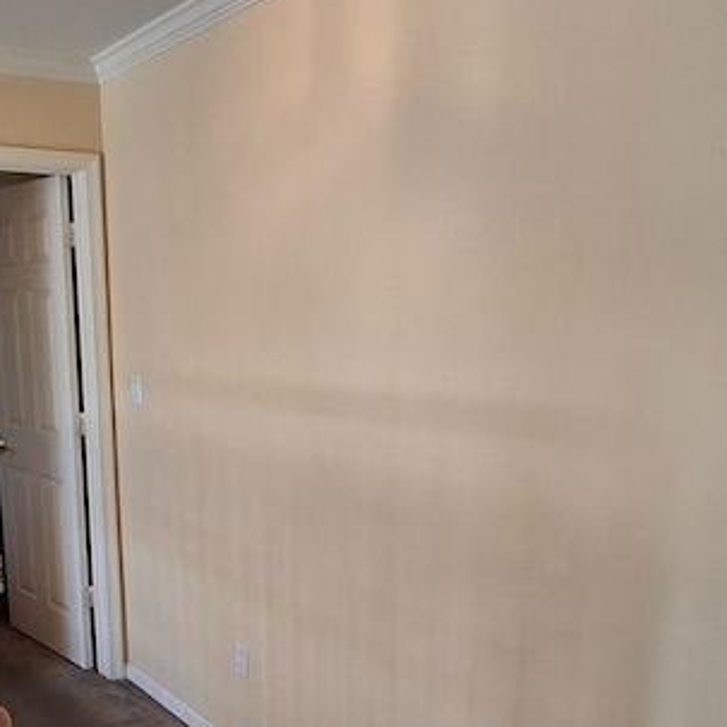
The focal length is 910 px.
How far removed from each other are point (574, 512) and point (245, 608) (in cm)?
136

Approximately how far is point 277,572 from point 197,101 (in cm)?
150

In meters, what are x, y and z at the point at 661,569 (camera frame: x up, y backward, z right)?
(-0.38, -1.71, 0.54)

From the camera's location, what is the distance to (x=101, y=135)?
3559 mm

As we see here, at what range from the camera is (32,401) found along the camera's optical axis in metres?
3.92

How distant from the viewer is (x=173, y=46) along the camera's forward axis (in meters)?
3.12

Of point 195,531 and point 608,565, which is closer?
point 608,565

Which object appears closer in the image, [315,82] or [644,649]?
[644,649]

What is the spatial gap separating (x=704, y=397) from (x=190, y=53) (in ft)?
6.76

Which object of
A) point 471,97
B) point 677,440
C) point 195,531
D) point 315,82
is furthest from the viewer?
point 195,531

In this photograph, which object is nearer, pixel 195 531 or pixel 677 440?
pixel 677 440

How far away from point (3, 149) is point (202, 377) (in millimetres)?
1139

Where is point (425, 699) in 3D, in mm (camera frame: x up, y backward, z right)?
(-834, -2197, 157)

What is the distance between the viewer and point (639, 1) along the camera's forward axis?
1.80 metres

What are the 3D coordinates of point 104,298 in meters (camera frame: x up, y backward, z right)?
(0.25, -3.55, -1.02)

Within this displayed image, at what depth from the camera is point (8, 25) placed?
3.05m

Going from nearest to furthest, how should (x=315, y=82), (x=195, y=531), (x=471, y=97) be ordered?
(x=471, y=97) → (x=315, y=82) → (x=195, y=531)

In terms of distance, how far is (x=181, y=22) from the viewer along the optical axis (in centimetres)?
302

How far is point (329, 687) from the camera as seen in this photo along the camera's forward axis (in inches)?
98.7

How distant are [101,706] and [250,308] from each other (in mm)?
1735

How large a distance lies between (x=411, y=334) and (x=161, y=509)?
152 centimetres

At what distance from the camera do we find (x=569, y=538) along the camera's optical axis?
1.87 m

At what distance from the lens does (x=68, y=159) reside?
3.48 metres
